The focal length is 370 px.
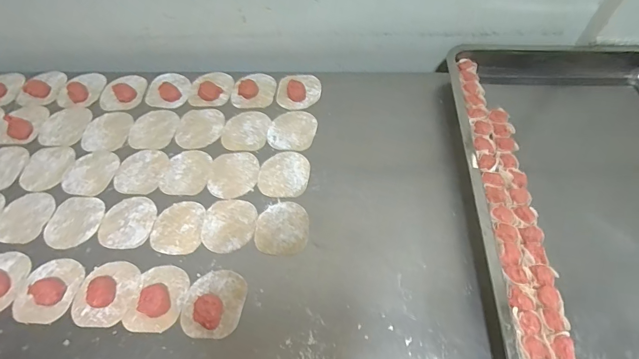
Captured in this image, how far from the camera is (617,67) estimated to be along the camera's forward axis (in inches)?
27.26

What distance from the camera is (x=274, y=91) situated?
26.78 inches

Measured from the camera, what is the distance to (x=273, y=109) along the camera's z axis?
0.665 metres

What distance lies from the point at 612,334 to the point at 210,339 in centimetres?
50.3

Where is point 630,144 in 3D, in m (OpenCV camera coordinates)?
(0.547, -0.062, 0.657)

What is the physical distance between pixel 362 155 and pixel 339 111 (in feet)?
0.322

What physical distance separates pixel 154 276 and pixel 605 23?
0.834 m

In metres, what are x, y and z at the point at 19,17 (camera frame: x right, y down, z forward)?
(-0.615, -0.331, 0.766)

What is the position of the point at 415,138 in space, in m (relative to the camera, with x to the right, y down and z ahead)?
(0.158, -0.068, 0.613)

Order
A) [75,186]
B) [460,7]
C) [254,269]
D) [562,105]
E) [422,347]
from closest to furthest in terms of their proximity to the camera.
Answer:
[422,347] → [254,269] → [75,186] → [460,7] → [562,105]

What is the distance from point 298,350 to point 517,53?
0.643 m

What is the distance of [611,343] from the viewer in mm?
457

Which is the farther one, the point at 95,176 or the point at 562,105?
the point at 562,105

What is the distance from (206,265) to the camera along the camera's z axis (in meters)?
0.517

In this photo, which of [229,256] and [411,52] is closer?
[229,256]

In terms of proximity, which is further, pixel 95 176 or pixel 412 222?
pixel 95 176

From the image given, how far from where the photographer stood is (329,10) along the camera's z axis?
64.7 centimetres

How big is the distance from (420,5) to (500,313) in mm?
520

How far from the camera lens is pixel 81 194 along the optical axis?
589 mm

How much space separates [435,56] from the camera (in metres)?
0.724

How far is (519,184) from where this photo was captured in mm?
539

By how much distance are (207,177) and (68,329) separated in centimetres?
26.8

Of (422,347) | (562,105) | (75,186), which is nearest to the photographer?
(422,347)
